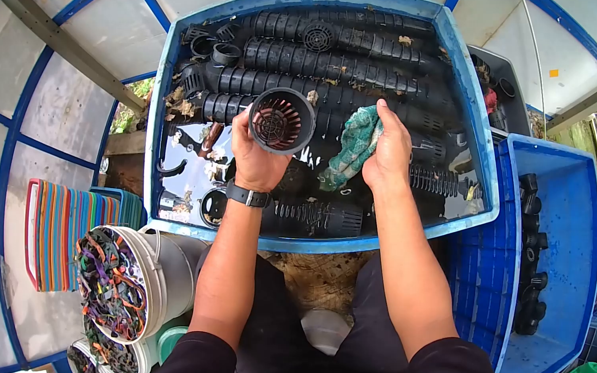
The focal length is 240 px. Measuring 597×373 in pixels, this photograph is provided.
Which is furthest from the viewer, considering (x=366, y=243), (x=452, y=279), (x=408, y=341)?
(x=452, y=279)

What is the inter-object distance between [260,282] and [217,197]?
0.616 ft

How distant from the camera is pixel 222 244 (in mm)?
329

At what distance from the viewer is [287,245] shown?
436 millimetres

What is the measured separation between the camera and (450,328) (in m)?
0.253

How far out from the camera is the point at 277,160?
0.363 metres

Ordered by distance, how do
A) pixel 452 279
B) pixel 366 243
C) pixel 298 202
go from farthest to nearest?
pixel 452 279
pixel 298 202
pixel 366 243

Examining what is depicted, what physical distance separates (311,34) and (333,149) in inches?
10.29

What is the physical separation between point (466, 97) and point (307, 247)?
515 millimetres

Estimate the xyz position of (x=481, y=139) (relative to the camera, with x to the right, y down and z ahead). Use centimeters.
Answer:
(41.2, -11.1, 43.0)

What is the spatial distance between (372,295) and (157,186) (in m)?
0.500

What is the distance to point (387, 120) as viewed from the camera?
315 millimetres

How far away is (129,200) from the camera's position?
810 mm

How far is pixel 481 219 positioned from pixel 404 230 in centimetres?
26.6

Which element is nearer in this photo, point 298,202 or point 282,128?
point 282,128

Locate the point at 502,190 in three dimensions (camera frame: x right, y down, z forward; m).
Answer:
(0.504, 0.006, 0.447)

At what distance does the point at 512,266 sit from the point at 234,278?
0.587 meters

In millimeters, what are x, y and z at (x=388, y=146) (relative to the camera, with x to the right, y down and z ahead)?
(120, -54, 307)

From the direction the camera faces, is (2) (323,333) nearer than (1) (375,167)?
No

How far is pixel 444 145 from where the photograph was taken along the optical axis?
0.466 meters

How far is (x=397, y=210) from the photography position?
0.308 metres

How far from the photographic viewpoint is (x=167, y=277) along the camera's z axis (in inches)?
20.68

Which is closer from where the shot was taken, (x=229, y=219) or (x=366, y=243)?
(x=229, y=219)
